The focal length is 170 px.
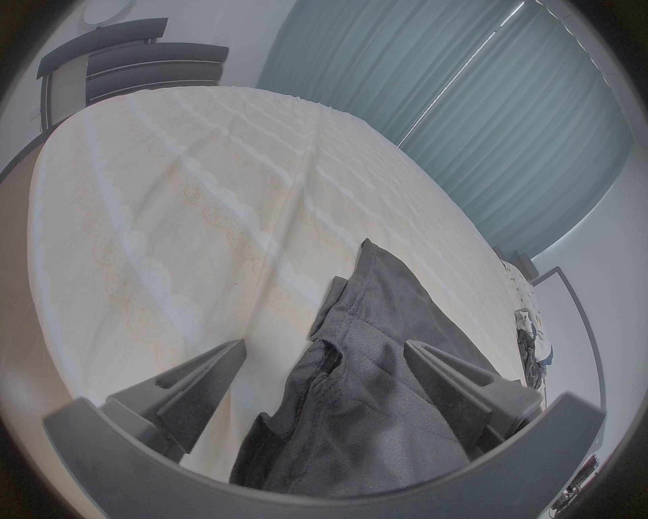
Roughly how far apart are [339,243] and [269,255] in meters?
0.07

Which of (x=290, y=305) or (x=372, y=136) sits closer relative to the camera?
(x=290, y=305)

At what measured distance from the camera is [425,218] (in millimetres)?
353

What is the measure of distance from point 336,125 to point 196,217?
1.788ft

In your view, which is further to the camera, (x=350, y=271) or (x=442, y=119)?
(x=442, y=119)

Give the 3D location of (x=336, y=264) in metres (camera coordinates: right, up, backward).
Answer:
(0.011, -0.004, -0.145)

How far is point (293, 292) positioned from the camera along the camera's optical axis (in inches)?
4.41

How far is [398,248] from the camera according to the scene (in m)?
0.21

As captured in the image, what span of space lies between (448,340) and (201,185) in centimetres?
26.8

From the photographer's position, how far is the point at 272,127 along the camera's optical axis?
0.25 m

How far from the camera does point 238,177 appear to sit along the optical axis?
146 millimetres

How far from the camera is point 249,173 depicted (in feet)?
0.51

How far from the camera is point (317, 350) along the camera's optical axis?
0.315 ft

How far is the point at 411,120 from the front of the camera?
1.06 metres

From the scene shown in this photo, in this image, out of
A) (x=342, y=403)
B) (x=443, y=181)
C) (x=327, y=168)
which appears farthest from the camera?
(x=443, y=181)

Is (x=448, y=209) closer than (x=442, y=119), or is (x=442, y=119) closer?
(x=448, y=209)

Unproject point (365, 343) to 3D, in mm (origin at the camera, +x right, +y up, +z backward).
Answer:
(27, -55, -107)

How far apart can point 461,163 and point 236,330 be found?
1.72 m

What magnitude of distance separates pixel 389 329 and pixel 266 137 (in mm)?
282

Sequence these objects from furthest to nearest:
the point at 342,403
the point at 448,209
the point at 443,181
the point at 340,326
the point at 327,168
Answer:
the point at 443,181, the point at 448,209, the point at 327,168, the point at 340,326, the point at 342,403

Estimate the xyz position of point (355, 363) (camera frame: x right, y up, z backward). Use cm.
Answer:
(2.0, -6.4, -9.7)

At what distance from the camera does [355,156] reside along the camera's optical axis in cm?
34.2

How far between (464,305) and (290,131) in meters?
0.43
